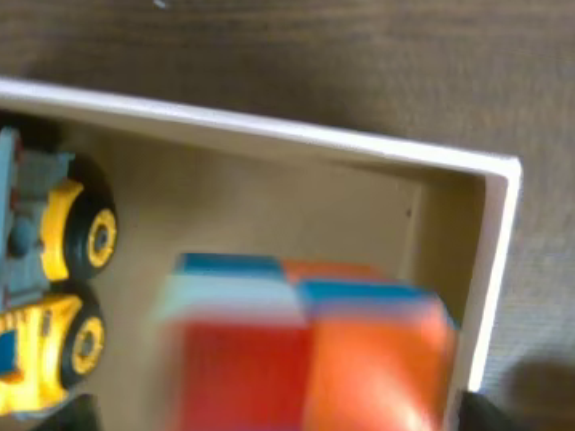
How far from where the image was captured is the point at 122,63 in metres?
0.212

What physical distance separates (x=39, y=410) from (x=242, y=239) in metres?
0.099

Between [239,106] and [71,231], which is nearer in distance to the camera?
[71,231]

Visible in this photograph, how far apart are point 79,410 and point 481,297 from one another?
0.270ft

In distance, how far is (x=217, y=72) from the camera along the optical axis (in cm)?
20.9

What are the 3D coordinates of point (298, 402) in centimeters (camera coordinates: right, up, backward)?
(0.2, -3.3, -9.1)

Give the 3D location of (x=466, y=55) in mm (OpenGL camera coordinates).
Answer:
(68, 60, -201)

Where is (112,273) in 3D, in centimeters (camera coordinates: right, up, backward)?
(-7.3, -2.4, -21.3)

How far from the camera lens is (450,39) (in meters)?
0.202

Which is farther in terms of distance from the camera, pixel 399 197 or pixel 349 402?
pixel 399 197

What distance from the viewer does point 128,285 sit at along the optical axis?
0.213 m

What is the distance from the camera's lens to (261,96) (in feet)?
0.682

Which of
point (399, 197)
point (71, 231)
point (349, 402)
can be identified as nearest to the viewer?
point (349, 402)

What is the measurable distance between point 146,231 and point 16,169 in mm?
62

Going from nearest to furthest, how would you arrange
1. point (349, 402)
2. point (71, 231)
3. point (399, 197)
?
point (349, 402)
point (71, 231)
point (399, 197)

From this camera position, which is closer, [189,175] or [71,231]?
[71,231]

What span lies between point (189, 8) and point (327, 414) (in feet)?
0.568

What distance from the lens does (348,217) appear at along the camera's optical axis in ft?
0.678

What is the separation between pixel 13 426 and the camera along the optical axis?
0.219 metres

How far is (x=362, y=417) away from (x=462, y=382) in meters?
0.034

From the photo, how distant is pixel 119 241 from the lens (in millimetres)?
213

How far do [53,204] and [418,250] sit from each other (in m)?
0.137

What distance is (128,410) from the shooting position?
21.4cm
